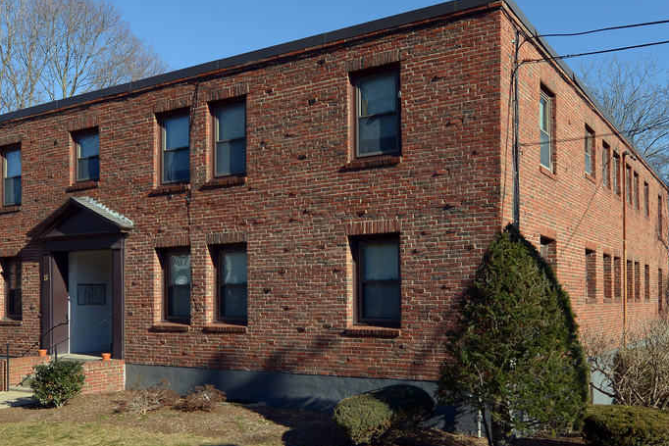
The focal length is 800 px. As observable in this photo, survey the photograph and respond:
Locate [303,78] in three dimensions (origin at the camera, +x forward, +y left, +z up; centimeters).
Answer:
(1492, 58, 271)

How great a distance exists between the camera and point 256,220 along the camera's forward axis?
1547cm

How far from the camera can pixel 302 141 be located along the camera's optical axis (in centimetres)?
1490

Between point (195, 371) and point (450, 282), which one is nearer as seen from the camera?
point (450, 282)

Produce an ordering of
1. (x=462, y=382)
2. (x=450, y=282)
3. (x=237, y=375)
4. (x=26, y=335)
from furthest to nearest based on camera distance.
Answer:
(x=26, y=335), (x=237, y=375), (x=450, y=282), (x=462, y=382)

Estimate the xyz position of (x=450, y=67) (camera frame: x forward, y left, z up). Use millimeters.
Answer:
(13259, -1910, 2575)

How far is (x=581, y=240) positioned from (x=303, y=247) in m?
6.38

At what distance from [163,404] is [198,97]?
6.21m

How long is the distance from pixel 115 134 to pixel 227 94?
3363 mm

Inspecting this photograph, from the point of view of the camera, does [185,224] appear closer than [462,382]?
No

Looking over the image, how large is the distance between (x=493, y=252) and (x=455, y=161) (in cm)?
273

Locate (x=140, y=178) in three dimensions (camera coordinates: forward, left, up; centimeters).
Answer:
(1734, 425, 97)

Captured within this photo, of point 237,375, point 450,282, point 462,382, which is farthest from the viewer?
point 237,375

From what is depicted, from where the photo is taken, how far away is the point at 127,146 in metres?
17.6

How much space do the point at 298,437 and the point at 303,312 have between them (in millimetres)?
3050

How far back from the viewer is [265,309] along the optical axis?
1531 centimetres

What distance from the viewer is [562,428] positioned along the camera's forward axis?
10.4 m

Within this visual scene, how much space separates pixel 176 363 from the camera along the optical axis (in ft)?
54.4

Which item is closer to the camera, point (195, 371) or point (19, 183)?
point (195, 371)

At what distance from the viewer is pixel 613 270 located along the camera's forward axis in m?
21.5

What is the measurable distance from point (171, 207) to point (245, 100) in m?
2.83

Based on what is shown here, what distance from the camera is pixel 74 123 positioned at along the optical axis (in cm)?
1858

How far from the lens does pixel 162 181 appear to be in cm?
1724
